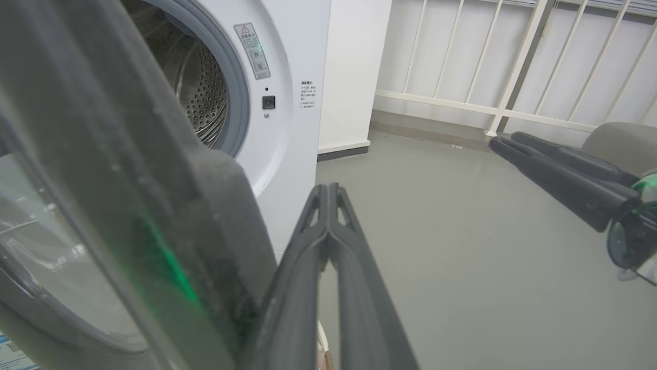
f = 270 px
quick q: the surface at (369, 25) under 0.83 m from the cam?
nope

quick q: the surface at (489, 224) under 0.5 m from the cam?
nope

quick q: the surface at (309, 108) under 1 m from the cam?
yep

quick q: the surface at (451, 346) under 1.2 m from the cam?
yep

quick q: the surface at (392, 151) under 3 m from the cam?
yep

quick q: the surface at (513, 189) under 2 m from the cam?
yep

